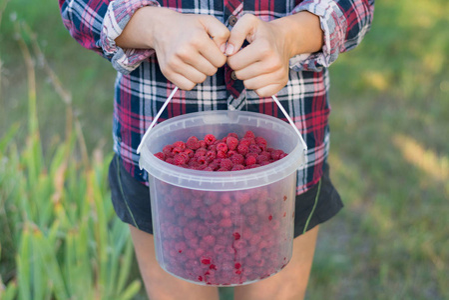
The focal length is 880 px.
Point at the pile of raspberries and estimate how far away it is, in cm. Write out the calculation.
Position in the image: (221, 153)
Edge pixels: (155, 154), (285, 153)
Size in the image = √((285 − 155)² + (154 − 153)²) = 130 px
Actual size ≈ 15.7 cm
Distance from the camera = focal length × actual size ÷ size in the image = 880 × 15.7 ÷ 130 = 106.3 cm
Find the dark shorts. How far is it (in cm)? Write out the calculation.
Position in the image: (141, 205)
Edge pixels: (111, 195), (342, 205)
Size in the image = √((342 − 111)² + (205 − 195)²) = 231 px
Actual size ≈ 32.1 cm
Distance from the camera = focal length × actual size ÷ size in the image = 880 × 32.1 ÷ 231 = 122.3 cm
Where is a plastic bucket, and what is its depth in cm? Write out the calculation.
Position in the image: (224, 203)
Edge pixels: (222, 285), (225, 111)
Size in the image = √((225 − 222)² + (285 − 111)²) = 174 px
Actual size ≈ 20.4 cm
Distance from the camera = focal length × actual size ÷ size in the image = 880 × 20.4 ÷ 174 = 103.2 cm
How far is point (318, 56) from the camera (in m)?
1.120
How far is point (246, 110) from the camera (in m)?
1.152
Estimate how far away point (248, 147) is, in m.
1.069
